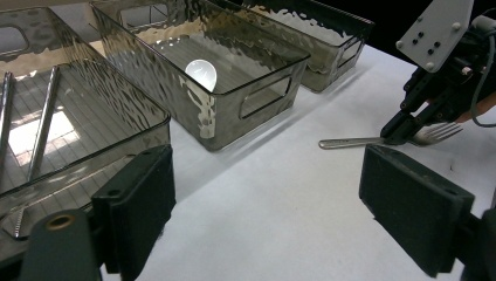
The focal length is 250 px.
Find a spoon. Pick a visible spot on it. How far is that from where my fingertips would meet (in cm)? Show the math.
Where the fingertips would meet: pixel (269, 157), depth ~ 11.4 cm
Spoon: pixel (200, 69), depth ~ 34.9 cm
Ahead = object depth - fingertip depth = 34.9 - 11.4 = 23.5 cm
Right of the fingertips ~ -7.5 cm
Down from the fingertips ~ -10.5 cm
Straight-line distance = sqrt(ahead**2 + right**2 + down**2) = sqrt(23.5**2 + (-7.5)**2 + (-10.5)**2) = 26.8 cm
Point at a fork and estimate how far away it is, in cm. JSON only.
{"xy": [431, 135], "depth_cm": 33.8}
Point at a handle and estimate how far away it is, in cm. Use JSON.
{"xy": [345, 143], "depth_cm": 31.1}
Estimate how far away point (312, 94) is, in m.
0.39
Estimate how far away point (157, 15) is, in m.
0.41
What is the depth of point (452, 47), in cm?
21.9
